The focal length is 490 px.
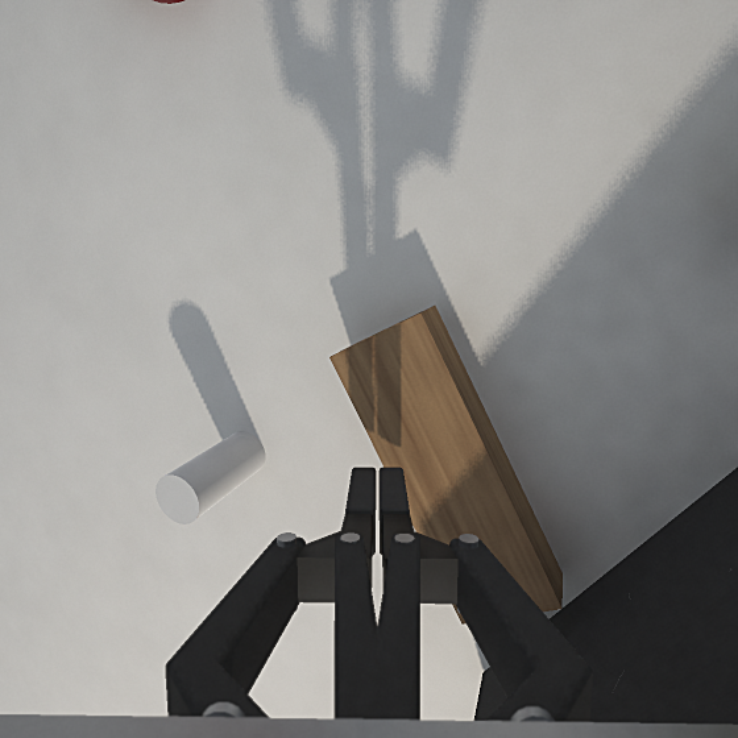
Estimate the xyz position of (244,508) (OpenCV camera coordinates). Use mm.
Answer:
(-63, 70, 245)

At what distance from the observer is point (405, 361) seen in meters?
0.171

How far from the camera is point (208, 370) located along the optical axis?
0.230m

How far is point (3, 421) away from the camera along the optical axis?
299 mm

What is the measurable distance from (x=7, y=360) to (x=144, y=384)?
10.3 cm

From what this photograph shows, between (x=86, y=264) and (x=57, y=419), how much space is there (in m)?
0.098

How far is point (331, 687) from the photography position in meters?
0.254

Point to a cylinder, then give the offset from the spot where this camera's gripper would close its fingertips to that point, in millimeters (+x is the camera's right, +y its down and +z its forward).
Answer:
(210, 477), offset (-67, 3, 26)

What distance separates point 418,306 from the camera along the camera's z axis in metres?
0.185

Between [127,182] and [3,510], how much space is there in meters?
0.247

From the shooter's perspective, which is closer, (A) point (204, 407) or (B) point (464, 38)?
(B) point (464, 38)

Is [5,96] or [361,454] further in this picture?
[5,96]

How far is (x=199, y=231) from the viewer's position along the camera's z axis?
21.3 cm

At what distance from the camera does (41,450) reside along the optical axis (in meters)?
0.293

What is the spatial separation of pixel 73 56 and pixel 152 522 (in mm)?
231

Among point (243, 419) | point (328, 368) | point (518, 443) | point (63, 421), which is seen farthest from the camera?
point (63, 421)

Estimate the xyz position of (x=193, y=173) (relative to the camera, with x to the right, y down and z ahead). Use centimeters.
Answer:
(-7.5, -8.3, 20.6)

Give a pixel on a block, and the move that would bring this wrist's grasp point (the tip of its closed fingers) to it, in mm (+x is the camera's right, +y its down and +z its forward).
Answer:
(446, 448), offset (25, -13, 3)

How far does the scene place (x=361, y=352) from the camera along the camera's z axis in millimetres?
176
